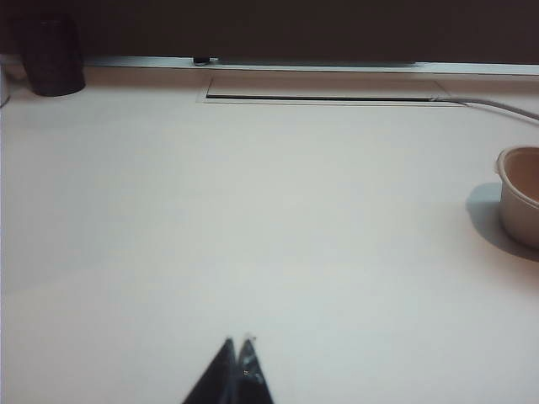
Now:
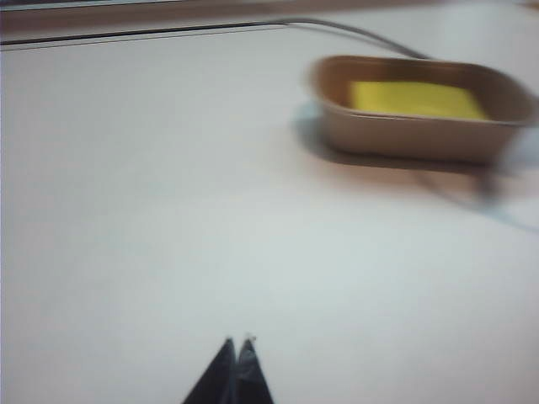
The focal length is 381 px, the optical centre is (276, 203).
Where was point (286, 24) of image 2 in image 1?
[463, 104]
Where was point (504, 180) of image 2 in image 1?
out of view
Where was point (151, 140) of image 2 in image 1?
[331, 197]
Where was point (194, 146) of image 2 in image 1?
[369, 209]
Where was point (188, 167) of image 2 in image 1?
[364, 228]
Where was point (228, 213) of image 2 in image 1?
[402, 282]
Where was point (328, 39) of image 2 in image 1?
[507, 124]
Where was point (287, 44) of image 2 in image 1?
[462, 123]
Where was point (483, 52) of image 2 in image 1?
out of view
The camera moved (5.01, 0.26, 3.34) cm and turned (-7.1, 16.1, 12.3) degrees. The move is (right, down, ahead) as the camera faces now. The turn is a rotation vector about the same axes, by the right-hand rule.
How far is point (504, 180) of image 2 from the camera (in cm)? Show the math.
Same point in image 1: out of view, so can't triangulate
Depth by eye ~ 30.5 cm
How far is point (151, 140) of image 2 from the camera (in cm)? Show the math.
Same point in image 1: (331, 197)
Lens distortion: small
Corrected for the turn = (331, 197) rotated by (7.1, -16.1, -12.3) degrees = (216, 149)
Disparity in x = 216 - 151 = 65 px
Pixels from centre = 216 - 276 = -60 px
Depth = (focal length * move right - pixels from centre * move ahead) / disparity = (381 * 5.01 - (-60) * 3.34) / 65 = (1908.81 - (-200.4)) / 65 = 2109.21 / 65 = 32.4 cm
